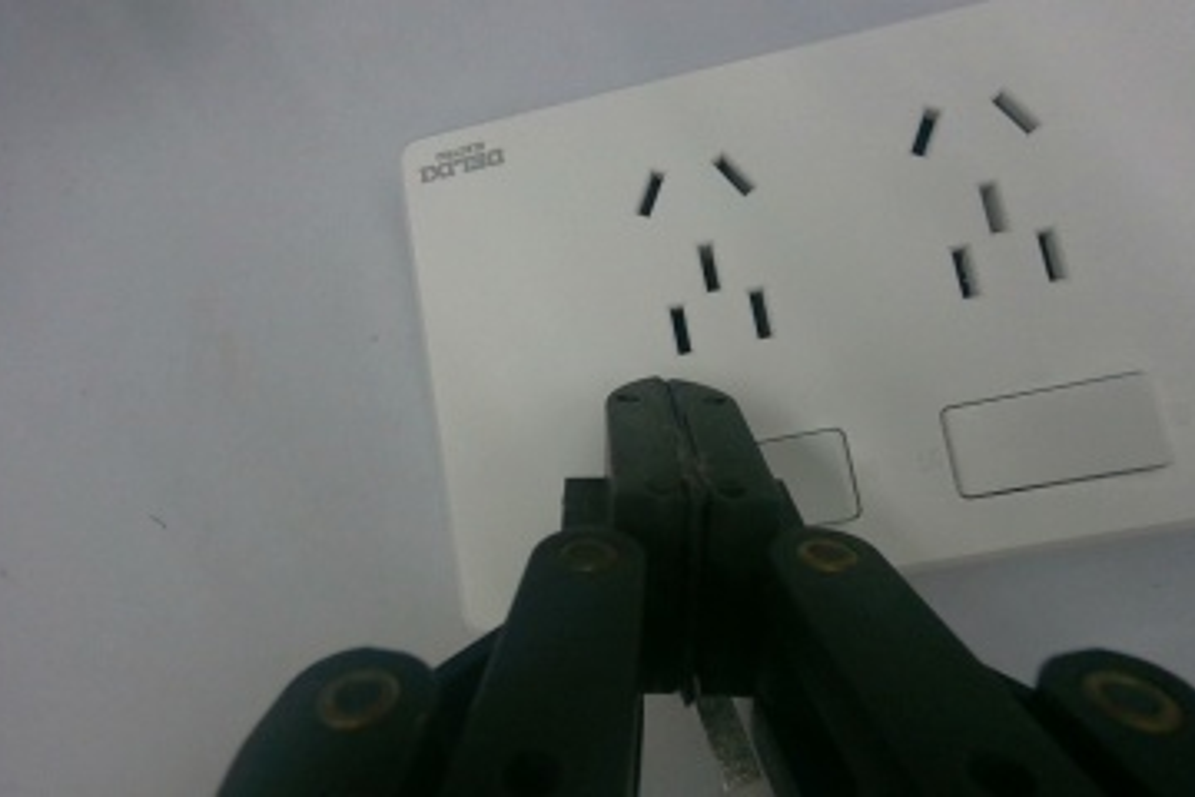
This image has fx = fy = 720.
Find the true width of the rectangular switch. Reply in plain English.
roughly 0.013 m

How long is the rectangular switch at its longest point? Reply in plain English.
That's around 0.029 m.

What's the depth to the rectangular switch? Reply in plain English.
Depth: 0.105 m.

